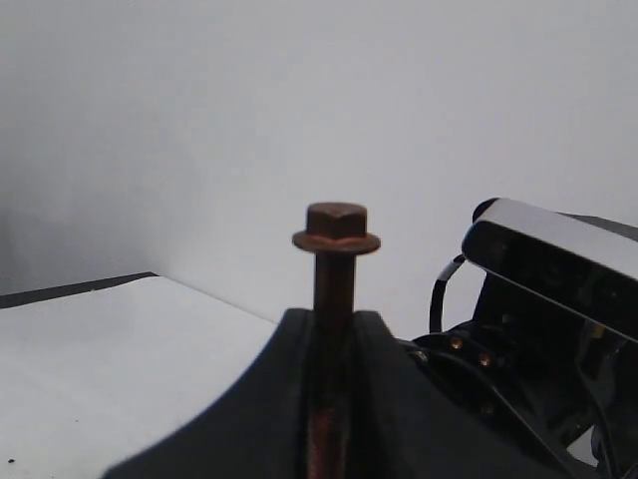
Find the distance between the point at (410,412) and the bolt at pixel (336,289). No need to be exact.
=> About 0.03 m
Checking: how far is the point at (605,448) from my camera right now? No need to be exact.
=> About 0.20 m
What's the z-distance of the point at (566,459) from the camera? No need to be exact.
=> About 0.16 m
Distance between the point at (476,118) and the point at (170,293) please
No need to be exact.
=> About 0.54 m
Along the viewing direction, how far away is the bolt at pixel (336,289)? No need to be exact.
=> About 0.10 m
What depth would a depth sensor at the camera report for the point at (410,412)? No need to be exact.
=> About 0.08 m
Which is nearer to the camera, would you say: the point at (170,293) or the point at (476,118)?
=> The point at (476,118)
